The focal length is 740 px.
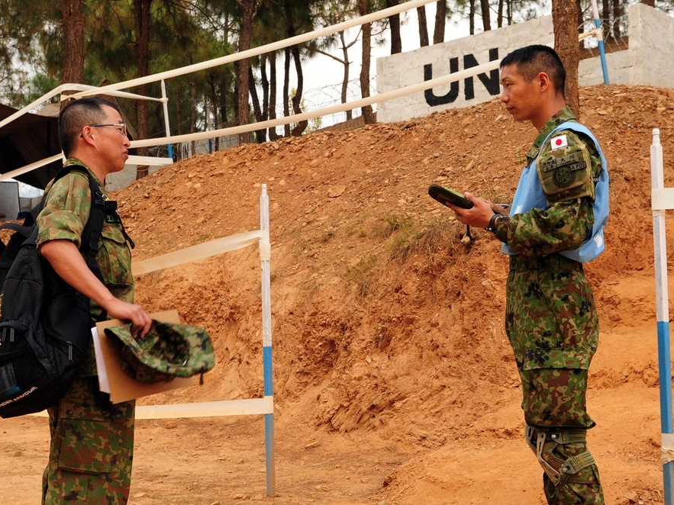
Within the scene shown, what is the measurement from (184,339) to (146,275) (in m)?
6.18

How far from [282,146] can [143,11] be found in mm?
7654

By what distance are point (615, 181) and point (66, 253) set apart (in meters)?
5.51

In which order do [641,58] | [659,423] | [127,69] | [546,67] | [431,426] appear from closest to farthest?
[546,67], [659,423], [431,426], [641,58], [127,69]

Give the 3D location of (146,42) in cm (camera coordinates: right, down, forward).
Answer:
(-413, -455, 1597)

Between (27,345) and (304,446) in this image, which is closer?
(27,345)

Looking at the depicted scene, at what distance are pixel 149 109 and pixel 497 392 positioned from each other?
815 inches

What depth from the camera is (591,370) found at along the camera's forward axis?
5.36 metres

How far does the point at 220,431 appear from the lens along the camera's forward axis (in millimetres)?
6797

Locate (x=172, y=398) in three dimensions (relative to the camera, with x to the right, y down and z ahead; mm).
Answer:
(-1699, 1506, 7608)

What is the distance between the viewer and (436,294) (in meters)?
6.26

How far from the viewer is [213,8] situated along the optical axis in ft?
59.0

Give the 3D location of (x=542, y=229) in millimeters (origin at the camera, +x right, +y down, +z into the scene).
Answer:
(712, -81, 2581)

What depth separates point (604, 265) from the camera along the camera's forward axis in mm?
6265

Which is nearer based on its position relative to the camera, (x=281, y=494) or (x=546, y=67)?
(x=546, y=67)

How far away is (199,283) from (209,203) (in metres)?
2.11

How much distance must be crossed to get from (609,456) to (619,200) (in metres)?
2.99

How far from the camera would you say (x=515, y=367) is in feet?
18.4

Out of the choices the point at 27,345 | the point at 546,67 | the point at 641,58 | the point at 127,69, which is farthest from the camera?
the point at 127,69

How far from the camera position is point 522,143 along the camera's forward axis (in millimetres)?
8102

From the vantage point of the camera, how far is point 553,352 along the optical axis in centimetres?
263

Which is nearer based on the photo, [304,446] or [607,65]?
[304,446]

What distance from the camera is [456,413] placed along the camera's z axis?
5537mm
